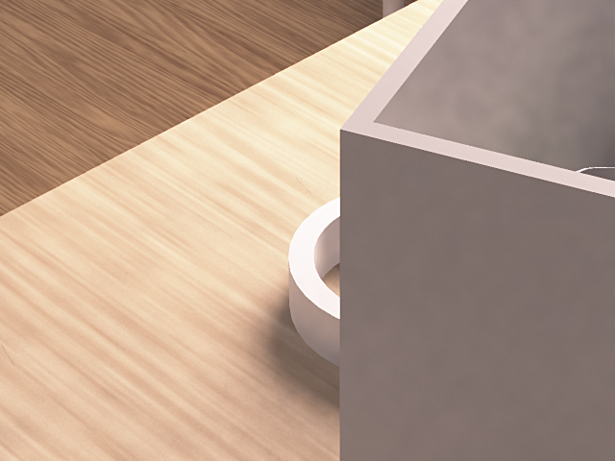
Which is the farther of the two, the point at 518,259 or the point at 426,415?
the point at 426,415

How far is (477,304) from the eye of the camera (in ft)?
1.38

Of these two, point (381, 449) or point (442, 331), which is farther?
point (381, 449)

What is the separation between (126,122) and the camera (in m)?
2.44

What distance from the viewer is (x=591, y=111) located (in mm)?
627

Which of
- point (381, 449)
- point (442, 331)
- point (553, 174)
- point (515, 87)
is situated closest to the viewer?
point (553, 174)

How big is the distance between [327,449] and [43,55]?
2024 millimetres

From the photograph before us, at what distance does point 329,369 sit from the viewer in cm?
67.1

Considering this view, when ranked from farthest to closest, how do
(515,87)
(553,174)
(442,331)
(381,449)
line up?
1. (515,87)
2. (381,449)
3. (442,331)
4. (553,174)

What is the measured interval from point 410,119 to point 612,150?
0.26 meters

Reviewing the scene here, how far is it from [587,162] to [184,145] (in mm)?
219

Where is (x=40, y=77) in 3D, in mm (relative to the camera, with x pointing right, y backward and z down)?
(-387, -2542, -223)

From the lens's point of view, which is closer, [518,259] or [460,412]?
[518,259]

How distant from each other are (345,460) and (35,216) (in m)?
0.31

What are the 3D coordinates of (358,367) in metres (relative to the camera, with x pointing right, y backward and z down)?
(0.013, -0.450, 0.035)

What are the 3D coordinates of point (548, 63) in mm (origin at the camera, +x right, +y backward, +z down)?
(76, -551, -53)

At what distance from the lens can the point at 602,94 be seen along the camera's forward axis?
63.6 centimetres

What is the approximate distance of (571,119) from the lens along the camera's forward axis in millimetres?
601

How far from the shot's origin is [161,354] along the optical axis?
2.227ft

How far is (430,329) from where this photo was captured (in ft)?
1.42

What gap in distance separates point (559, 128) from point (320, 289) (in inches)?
5.07

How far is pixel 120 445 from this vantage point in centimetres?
63.9

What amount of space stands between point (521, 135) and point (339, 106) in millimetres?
282
